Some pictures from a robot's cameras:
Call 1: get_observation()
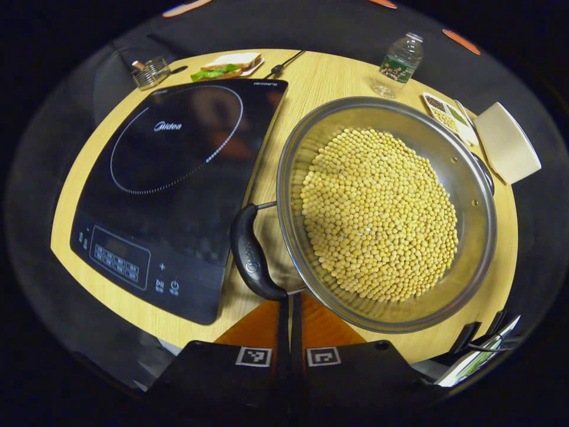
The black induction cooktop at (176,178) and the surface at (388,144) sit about 25.8 centimetres from each other.
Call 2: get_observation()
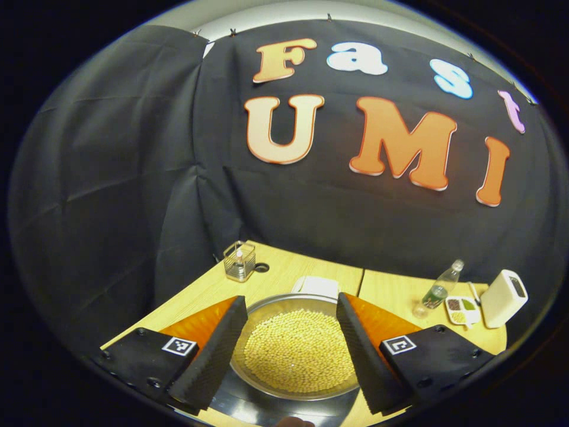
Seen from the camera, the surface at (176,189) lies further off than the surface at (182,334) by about 66.3 centimetres.
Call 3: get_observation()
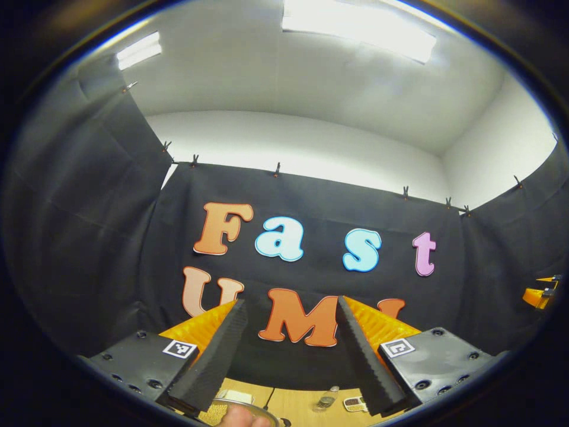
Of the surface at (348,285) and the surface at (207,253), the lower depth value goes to the surface at (348,285).
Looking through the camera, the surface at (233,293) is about 64.8 centimetres away.
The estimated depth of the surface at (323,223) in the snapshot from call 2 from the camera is 69.5 centimetres.
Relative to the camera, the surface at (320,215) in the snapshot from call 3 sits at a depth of 62.2 centimetres.
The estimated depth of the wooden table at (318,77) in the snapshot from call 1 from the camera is 26.0 centimetres.
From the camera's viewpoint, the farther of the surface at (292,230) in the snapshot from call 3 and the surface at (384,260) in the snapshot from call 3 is the surface at (292,230) in the snapshot from call 3.
